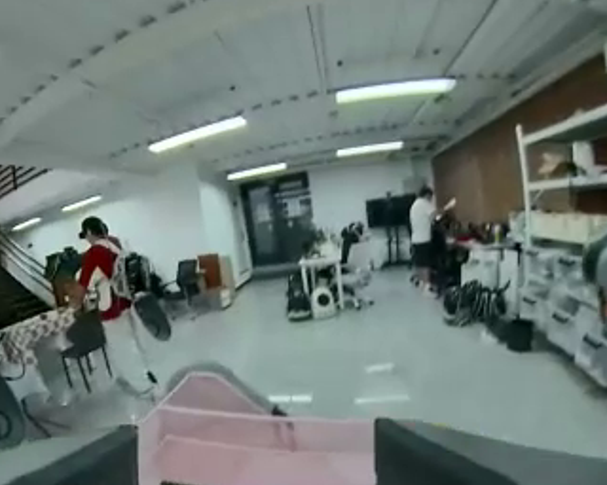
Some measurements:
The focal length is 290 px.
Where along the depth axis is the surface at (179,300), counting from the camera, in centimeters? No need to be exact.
469 centimeters.
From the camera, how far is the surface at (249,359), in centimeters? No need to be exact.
275 centimeters.
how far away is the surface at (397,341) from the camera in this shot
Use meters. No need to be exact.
2.82 meters.
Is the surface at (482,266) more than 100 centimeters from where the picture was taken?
Yes.
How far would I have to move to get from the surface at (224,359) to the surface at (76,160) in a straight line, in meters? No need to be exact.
3.44 meters.
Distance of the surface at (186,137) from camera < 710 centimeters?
Yes.
